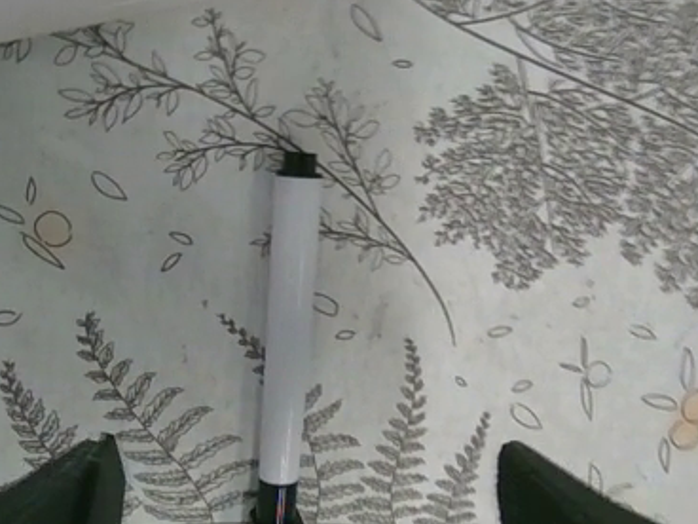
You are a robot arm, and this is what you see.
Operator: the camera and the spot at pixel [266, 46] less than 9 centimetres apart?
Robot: no
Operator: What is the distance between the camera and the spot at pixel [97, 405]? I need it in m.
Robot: 0.173 metres
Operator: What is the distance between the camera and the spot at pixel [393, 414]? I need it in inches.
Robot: 7.5 inches
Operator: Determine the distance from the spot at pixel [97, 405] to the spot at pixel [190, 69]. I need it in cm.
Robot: 7.3 centimetres
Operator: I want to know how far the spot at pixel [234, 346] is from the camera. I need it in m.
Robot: 0.178 metres
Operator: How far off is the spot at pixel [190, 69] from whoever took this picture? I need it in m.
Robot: 0.167 metres
